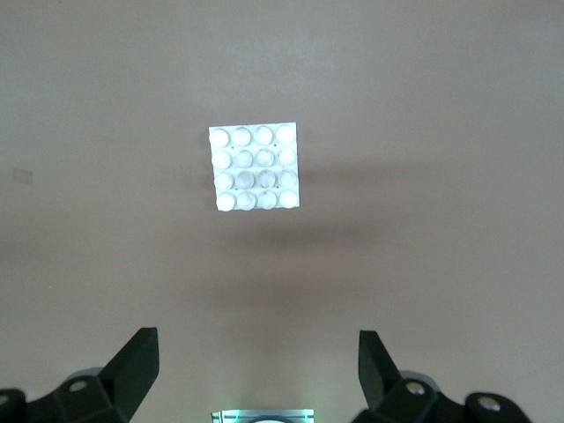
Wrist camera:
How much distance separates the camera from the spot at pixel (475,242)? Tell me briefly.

About 541 millimetres from the camera.

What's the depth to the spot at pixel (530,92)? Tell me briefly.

Roughly 477 millimetres from the viewpoint.

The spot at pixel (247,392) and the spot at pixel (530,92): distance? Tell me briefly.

Roughly 674 millimetres.

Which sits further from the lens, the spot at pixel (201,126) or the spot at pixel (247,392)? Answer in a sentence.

It's the spot at pixel (247,392).

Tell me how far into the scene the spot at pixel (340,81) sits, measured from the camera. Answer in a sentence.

It's 481 millimetres away.

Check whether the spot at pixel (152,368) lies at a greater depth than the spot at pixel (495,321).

no

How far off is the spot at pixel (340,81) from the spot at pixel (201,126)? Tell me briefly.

Just about 212 millimetres.

